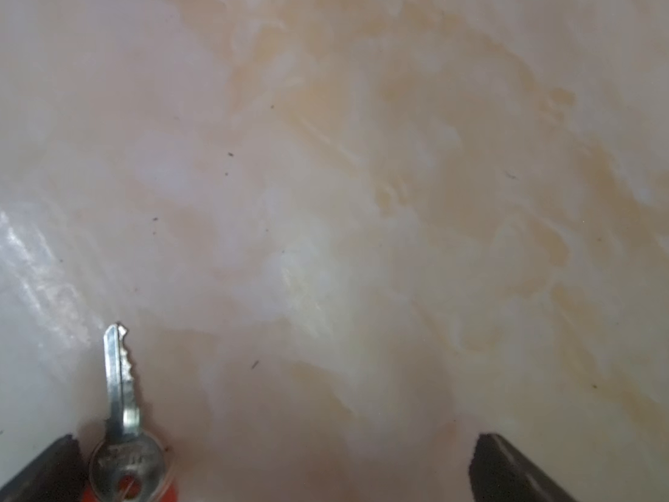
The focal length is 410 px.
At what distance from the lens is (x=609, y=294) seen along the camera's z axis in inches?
4.81

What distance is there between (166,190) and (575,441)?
12.4cm

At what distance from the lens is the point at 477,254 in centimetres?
11.3

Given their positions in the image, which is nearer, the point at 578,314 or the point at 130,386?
the point at 130,386

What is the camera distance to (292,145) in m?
0.100

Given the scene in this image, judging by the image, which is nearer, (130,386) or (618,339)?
(130,386)

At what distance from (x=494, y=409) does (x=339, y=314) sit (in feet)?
0.158

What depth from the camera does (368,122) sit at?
0.340ft

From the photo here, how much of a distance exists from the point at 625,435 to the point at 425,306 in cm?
6.6

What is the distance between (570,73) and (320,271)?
8.2 centimetres

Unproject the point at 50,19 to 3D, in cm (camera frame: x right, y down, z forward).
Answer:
(-6.7, -5.1, 8.4)

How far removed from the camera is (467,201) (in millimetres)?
111

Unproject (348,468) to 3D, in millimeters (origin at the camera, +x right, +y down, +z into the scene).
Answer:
(3, 51, 109)

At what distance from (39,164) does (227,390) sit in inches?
2.68

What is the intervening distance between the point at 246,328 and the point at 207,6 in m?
0.074

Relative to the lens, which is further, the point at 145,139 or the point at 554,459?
the point at 554,459

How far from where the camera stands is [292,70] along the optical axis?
0.322 feet

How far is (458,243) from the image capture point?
0.111m

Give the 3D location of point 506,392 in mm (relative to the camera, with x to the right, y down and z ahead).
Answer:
(44, 34, 117)

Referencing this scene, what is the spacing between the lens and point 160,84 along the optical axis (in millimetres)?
91

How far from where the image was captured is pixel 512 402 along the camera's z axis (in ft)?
0.387
